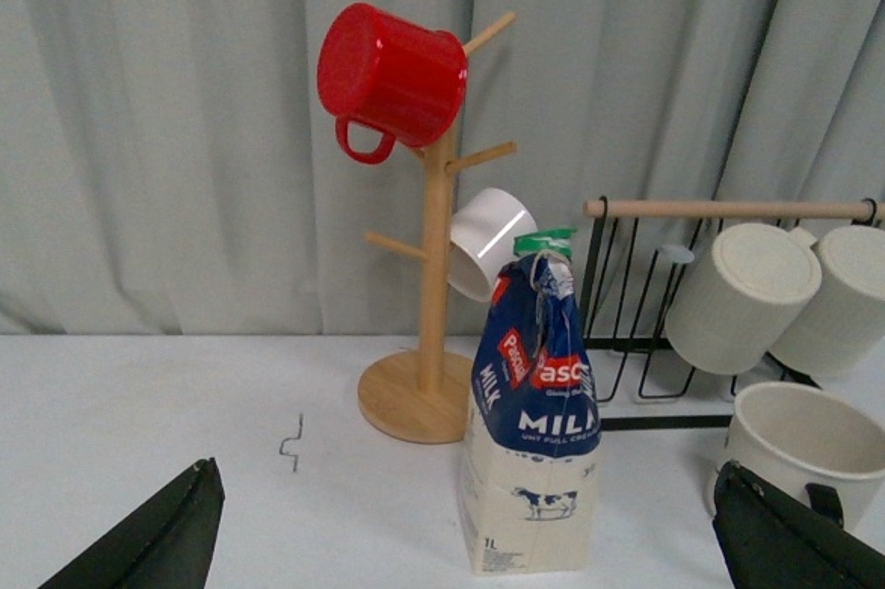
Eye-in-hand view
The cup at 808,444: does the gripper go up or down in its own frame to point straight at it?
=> down
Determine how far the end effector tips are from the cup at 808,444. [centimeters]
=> roughly 43.3 cm
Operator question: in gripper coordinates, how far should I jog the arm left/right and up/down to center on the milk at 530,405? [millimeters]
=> right by 58 mm, down by 116 mm
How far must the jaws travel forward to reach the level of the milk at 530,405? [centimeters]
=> roughly 17.5 cm
